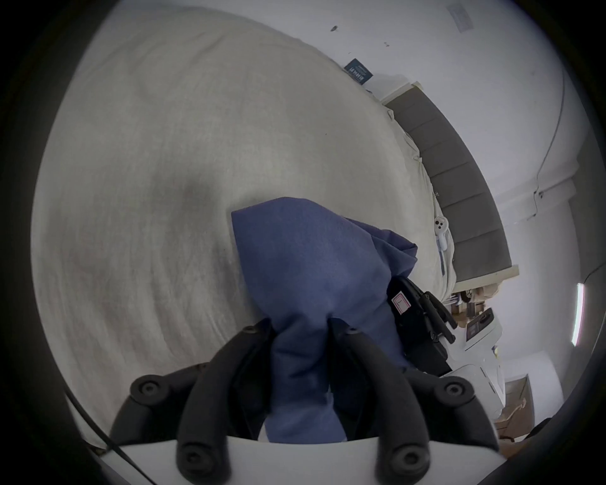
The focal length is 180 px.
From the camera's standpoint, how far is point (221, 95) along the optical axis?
12.5 centimetres

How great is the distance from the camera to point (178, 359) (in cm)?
7.1

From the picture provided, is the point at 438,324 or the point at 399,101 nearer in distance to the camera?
the point at 438,324

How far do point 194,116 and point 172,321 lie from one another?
5.94 inches

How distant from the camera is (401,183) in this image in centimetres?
39.6

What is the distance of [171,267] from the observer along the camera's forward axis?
0.081 meters

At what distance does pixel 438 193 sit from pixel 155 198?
0.924 metres

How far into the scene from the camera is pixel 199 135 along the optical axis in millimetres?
106

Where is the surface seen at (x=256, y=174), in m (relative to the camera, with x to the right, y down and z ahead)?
(-0.037, -0.055, 0.133)

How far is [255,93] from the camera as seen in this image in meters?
0.154

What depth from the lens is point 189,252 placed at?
9.0 centimetres

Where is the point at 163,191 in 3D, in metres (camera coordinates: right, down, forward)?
(-0.085, -0.031, 0.084)

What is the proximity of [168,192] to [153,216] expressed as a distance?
0.70 inches

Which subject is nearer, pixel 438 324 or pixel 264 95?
pixel 438 324

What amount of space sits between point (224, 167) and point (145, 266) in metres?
0.086

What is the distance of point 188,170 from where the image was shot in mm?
97

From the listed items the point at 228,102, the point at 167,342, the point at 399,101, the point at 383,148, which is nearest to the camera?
the point at 167,342

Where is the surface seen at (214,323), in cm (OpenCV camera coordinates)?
(-5.3, 4.7, 9.1)

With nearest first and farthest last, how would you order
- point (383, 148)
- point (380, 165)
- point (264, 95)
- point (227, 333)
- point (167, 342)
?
1. point (167, 342)
2. point (227, 333)
3. point (264, 95)
4. point (380, 165)
5. point (383, 148)

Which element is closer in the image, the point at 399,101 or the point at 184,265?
the point at 184,265

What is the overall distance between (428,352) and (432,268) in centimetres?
38.9

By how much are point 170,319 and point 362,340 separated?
0.102 meters

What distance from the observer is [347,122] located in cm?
29.2
